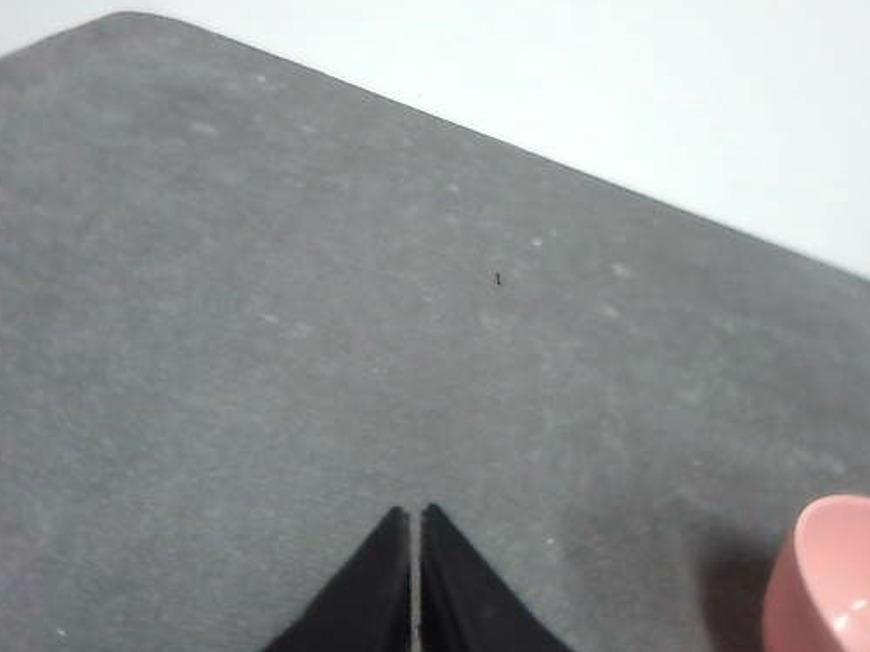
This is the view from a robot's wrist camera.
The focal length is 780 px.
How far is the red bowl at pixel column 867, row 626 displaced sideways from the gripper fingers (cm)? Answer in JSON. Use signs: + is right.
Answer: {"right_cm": 17.4}
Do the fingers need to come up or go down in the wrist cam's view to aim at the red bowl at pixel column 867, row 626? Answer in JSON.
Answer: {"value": "down"}
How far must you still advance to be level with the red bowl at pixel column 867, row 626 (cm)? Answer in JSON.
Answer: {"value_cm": 14.5}
